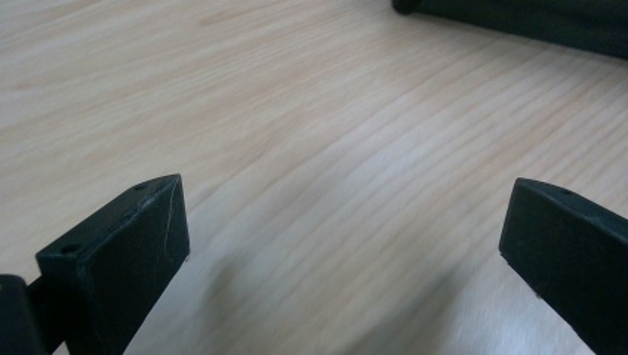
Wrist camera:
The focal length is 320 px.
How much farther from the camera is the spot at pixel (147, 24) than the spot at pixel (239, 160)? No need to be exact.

Approx. 4 cm

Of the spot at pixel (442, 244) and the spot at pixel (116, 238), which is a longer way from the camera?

The spot at pixel (442, 244)

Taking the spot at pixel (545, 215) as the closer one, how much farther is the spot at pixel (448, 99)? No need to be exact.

Approx. 8 cm

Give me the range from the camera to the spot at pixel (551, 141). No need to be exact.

Approx. 14 cm

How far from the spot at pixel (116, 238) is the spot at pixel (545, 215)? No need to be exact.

Approx. 9 cm

